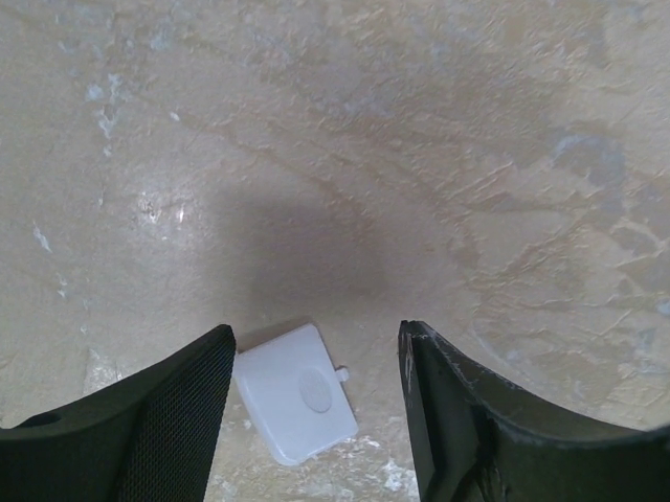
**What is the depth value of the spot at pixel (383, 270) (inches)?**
Approx. 6.6 inches.

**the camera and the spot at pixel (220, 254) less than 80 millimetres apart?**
Nope.

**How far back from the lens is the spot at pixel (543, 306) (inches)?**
Approx. 6.9 inches.

